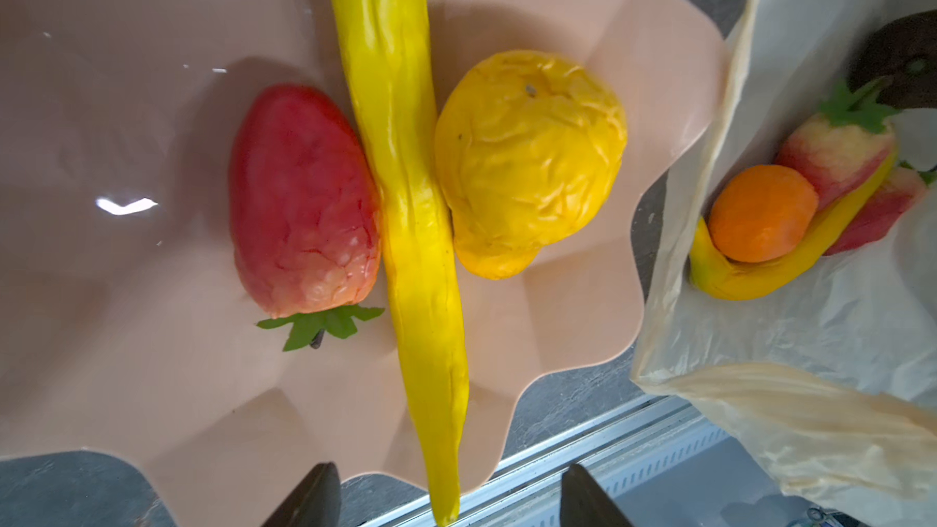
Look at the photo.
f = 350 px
After a horizontal flip (left swapped with right), which half of the image would the red strawberry located at column 304, row 203 be in, right or left? right
Suppose a toy car drives from the red strawberry located at column 304, row 203 straight to the photo's right side. Does it have to cross the middle of the photo? yes
